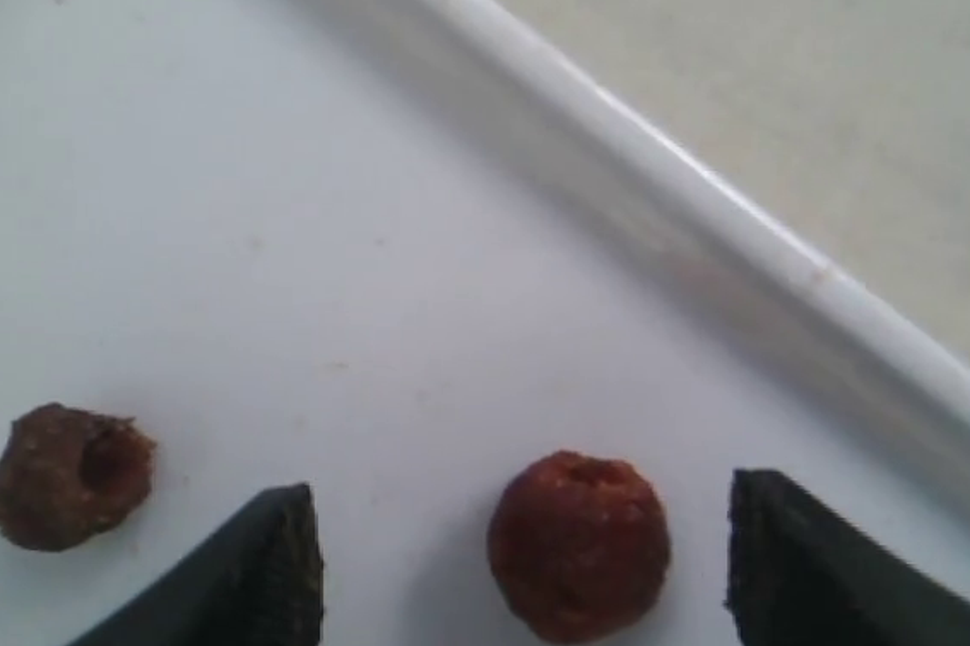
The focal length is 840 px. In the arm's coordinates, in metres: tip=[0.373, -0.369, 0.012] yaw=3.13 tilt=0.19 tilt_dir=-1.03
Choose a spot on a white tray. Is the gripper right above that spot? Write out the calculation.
White tray: at (298, 212)
Going straight down, the gripper lands at: (520, 530)
Gap right in the picture: about -0.040 m
Gap up in the picture: about 0.044 m
Picture right, in the arm's axes = (cos(yaw), sin(yaw)) = (cos(3.13), sin(3.13)) = (-1.000, 0.012)
Picture up, in the arm's axes = (-sin(yaw), cos(yaw)) = (-0.012, -1.000)
Move = gap right * picture right + gap up * picture up = -0.040 * (-1.000, 0.012) + 0.044 * (-0.012, -1.000) = (0.039, -0.044) m
Target = tip + move = (0.373, -0.369) + (0.039, -0.044) = (0.412, -0.413) m
Distance to move = sqrt(0.039^2 + (-0.044)^2) = 0.059 m
Lined up (within 0.02 m)? 0.059 >= 0.02, so no
